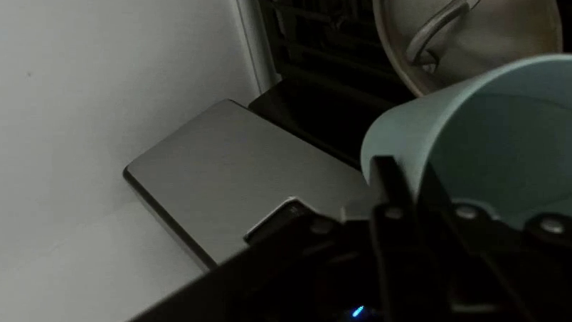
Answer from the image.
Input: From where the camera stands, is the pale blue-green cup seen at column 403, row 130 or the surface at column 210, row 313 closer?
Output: The surface at column 210, row 313
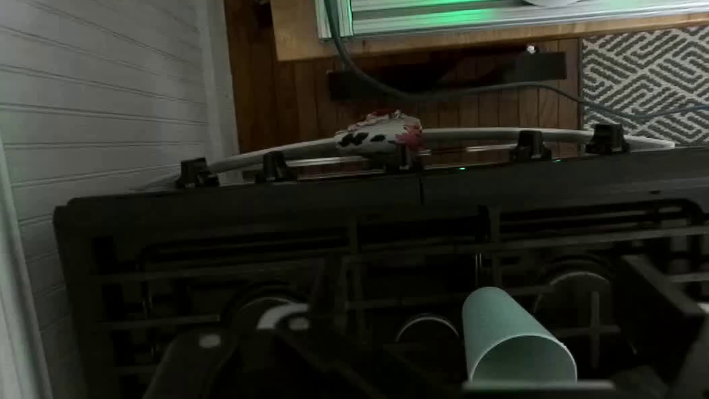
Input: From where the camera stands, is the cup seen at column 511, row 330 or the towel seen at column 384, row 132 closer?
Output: The cup
